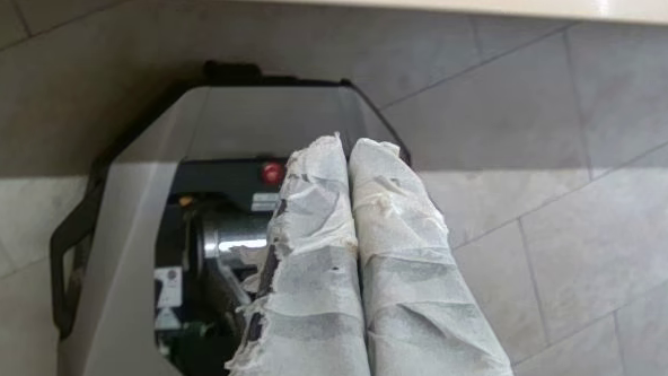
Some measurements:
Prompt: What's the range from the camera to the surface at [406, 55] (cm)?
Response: approximately 130.3 centimetres

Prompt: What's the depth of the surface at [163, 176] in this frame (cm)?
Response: approximately 95.9 centimetres

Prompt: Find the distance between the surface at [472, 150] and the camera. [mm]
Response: approximately 1405 millimetres

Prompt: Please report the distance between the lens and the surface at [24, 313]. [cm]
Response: approximately 118.0 centimetres

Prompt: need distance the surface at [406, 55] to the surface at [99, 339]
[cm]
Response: approximately 70.4 centimetres

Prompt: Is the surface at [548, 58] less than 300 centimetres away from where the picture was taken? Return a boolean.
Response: true

